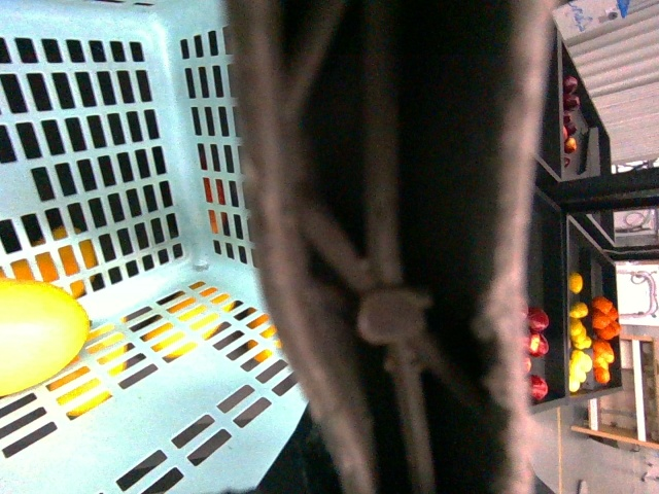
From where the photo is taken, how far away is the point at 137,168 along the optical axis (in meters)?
0.30

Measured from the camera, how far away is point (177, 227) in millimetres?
342

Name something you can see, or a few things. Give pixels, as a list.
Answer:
- handle (391,310)

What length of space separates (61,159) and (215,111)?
0.342 ft

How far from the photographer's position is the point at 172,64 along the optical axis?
0.29 meters

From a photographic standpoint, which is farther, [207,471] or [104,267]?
[104,267]

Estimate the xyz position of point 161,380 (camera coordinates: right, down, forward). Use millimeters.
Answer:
(-107, 82, 261)

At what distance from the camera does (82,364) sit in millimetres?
268

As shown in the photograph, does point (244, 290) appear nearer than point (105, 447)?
No

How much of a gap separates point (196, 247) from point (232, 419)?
6.53 inches

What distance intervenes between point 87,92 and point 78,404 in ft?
0.65

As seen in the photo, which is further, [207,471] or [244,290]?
[244,290]

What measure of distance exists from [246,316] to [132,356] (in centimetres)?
8.1

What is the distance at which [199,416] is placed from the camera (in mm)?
238

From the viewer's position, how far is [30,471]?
0.694 ft

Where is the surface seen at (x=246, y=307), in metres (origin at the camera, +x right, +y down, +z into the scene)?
(-0.063, 0.041, 0.312)

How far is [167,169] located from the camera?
0.32 meters

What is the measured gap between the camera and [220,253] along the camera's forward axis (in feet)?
1.14
